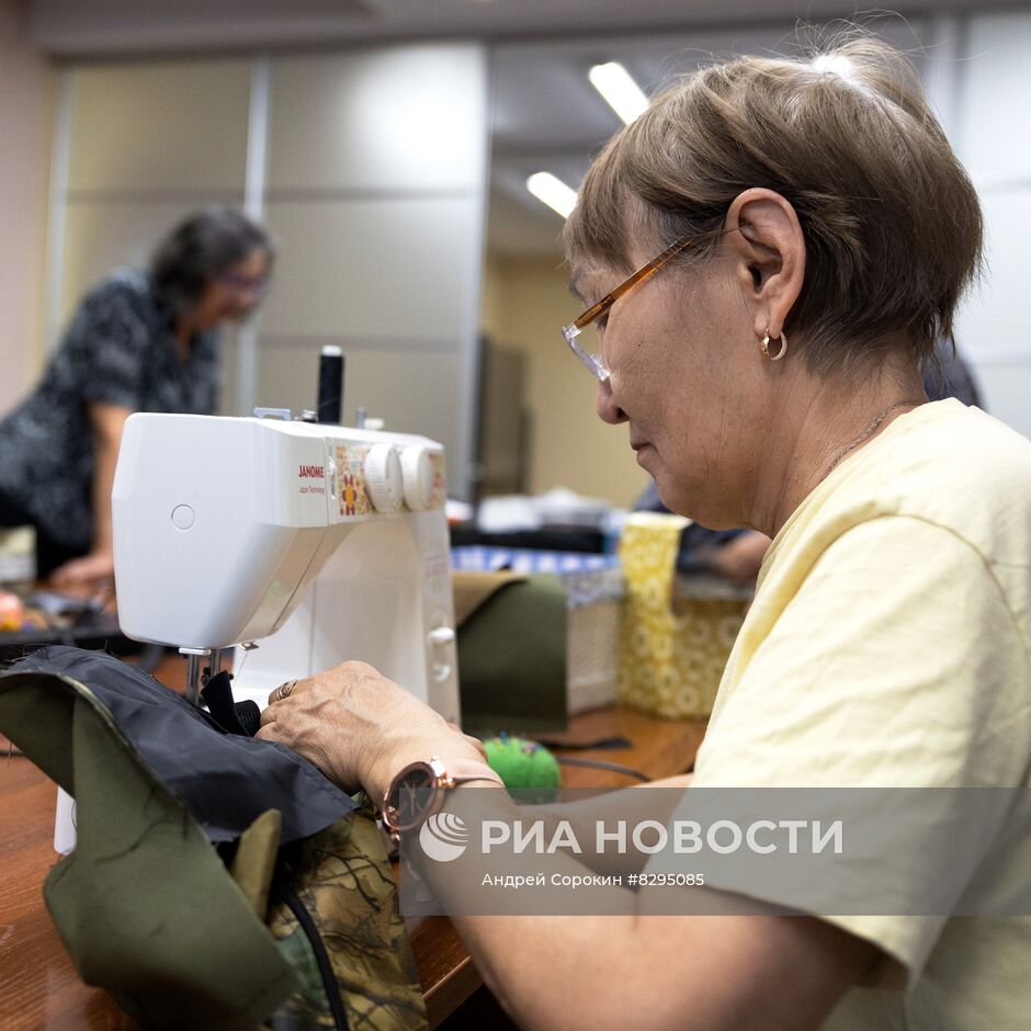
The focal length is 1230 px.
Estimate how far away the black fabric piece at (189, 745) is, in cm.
79.7
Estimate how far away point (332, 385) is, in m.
1.337
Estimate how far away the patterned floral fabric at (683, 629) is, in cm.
178.2
